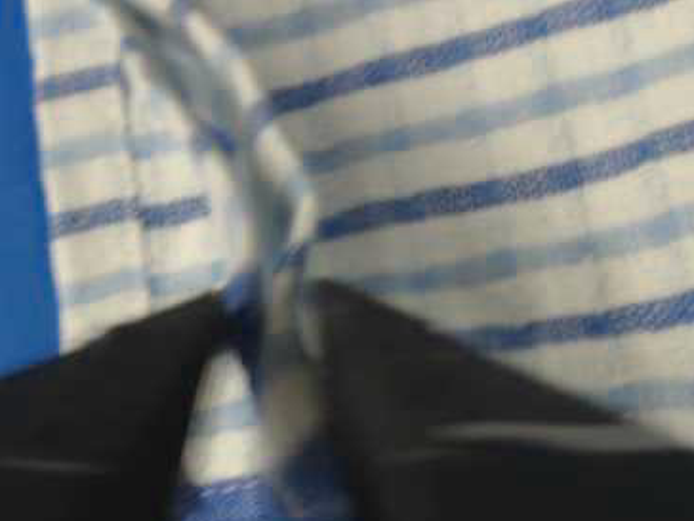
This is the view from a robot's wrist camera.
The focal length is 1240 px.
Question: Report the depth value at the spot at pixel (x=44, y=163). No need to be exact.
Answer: 222 millimeters

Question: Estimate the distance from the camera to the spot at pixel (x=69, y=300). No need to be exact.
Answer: 215 millimeters

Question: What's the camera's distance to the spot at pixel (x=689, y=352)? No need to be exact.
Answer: 193 millimeters

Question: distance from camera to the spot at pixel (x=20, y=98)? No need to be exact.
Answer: 234 millimeters

